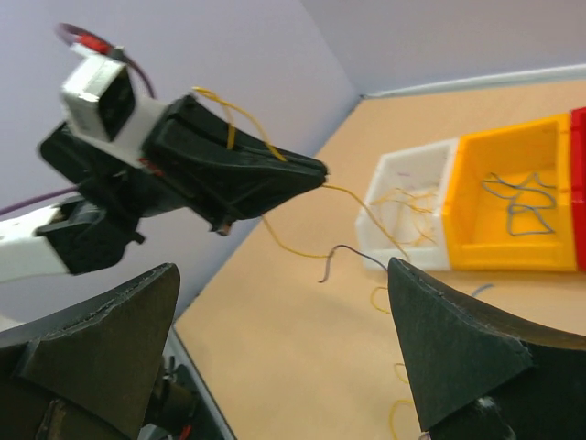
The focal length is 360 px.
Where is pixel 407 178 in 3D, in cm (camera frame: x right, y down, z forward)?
(17.8, -6.9, 56.9)

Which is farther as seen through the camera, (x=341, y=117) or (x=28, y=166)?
(x=341, y=117)

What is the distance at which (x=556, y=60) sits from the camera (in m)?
0.566

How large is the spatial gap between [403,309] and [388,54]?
789 mm

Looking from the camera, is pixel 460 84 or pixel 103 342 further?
pixel 460 84

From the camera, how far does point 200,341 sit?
0.676 meters

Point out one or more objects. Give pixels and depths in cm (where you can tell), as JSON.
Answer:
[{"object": "dark cable", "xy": [341, 246]}, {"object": "white bin", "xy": [412, 206], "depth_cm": 55.8}]

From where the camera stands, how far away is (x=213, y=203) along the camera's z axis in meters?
0.292

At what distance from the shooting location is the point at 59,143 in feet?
0.933

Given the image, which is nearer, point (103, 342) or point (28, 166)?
point (103, 342)

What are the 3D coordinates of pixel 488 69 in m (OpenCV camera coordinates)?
(0.355, -0.280, 0.656)

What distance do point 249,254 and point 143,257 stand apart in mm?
227

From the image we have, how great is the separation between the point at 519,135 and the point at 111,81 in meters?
0.444

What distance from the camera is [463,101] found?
26.04 inches

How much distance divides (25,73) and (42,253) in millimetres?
434

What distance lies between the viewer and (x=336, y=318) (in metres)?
0.516

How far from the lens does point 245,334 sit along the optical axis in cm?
61.2

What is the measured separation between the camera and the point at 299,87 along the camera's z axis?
0.872 meters
